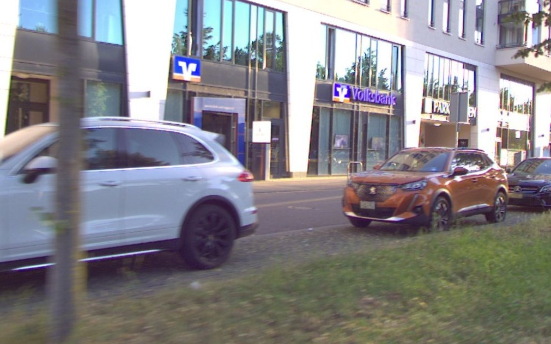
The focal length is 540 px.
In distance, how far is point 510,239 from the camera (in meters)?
7.87

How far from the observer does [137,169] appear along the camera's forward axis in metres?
5.71

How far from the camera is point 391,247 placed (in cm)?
718

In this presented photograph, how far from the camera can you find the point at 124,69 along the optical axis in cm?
1763

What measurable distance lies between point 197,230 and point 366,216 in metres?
4.17

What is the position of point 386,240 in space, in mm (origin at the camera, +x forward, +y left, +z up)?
(7846, -1574, -939)

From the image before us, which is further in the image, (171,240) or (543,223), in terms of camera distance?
(543,223)

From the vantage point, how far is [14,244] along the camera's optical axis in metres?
4.69

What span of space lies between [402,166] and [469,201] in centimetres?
134

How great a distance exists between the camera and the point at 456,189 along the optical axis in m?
9.74

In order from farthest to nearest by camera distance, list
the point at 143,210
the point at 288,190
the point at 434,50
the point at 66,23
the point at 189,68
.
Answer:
1. the point at 434,50
2. the point at 189,68
3. the point at 288,190
4. the point at 143,210
5. the point at 66,23

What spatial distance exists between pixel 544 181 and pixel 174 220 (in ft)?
37.7

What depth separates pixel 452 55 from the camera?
3334 cm

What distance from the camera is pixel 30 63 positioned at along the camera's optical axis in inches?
607

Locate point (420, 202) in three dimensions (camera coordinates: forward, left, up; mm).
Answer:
(9054, -2383, -486)

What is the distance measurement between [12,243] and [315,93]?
67.8 feet

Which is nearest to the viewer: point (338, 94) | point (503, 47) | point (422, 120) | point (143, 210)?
point (143, 210)

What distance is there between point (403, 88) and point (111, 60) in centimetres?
1768

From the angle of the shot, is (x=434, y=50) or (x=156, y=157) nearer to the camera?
(x=156, y=157)

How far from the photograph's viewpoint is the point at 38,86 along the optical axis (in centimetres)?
1840

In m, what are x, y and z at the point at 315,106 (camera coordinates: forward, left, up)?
(24.62, -1.81, 2.84)

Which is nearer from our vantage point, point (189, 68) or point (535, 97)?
point (189, 68)

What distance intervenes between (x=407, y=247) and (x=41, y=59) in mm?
12875
